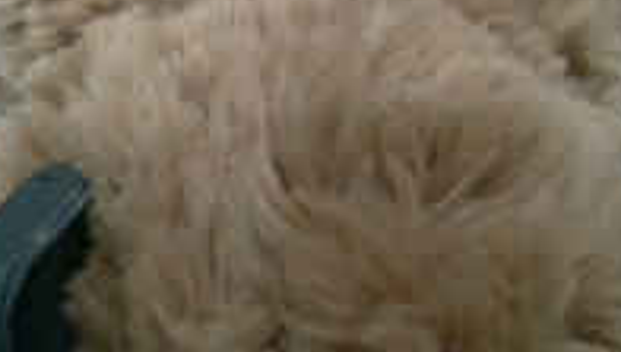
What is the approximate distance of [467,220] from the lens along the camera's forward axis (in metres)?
0.073

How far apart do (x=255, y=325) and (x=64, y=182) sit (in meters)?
0.034

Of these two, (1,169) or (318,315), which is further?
(1,169)

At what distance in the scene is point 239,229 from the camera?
0.076 metres

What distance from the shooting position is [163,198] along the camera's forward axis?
0.081 meters

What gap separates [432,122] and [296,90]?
0.057 ft

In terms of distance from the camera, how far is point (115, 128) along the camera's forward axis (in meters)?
0.091

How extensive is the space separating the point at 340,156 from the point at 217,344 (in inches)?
0.96

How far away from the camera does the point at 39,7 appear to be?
0.439 feet

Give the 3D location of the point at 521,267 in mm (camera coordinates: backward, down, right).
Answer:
(-70, 9, 21)

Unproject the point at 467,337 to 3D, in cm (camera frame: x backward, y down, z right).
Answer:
(-6.8, 1.6, 1.5)

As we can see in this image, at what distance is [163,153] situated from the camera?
8.5 centimetres

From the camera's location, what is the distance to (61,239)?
7.8 centimetres

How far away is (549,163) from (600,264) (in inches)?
0.47

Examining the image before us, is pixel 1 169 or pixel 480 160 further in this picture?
pixel 1 169

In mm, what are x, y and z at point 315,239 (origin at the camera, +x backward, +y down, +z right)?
(-74, 7, 0)

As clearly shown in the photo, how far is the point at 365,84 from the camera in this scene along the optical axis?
83 millimetres

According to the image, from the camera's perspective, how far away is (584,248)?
72 mm

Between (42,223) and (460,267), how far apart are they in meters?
0.046

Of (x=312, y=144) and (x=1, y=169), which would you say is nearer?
(x=312, y=144)
